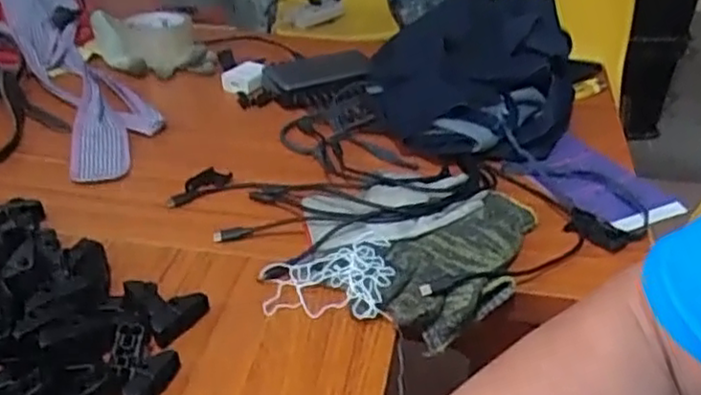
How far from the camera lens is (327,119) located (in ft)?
2.530

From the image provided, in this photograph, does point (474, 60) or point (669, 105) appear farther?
point (669, 105)

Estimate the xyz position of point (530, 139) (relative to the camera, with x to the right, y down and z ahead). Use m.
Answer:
(0.183, -0.059, 0.725)

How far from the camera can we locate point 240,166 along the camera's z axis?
0.684 m

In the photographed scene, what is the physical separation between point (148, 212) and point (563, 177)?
39.2cm

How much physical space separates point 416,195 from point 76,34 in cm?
54.7

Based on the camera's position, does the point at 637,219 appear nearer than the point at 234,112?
Yes

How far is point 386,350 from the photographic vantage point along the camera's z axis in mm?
496

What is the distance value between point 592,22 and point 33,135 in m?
1.463

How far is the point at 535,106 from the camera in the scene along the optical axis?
78.0cm

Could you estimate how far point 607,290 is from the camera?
0.382 meters

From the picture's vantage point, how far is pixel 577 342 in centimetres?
35.7

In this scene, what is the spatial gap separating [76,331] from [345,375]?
17.8 cm

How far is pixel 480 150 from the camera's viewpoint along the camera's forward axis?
717mm

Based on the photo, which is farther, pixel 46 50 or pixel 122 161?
pixel 46 50

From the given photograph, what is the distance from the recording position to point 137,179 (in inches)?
26.45

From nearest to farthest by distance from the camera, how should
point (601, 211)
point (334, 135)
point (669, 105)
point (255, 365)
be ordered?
point (255, 365) < point (601, 211) < point (334, 135) < point (669, 105)

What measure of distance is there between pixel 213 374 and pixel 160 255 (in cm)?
13.9

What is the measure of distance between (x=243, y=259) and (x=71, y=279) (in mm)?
131

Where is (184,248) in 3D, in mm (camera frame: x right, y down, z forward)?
(-136, 42, 583)

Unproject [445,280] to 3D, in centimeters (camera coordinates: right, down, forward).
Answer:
(7.1, 6.2, 53.4)

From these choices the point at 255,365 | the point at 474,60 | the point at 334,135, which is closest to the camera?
the point at 255,365

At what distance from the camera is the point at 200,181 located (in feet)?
2.160
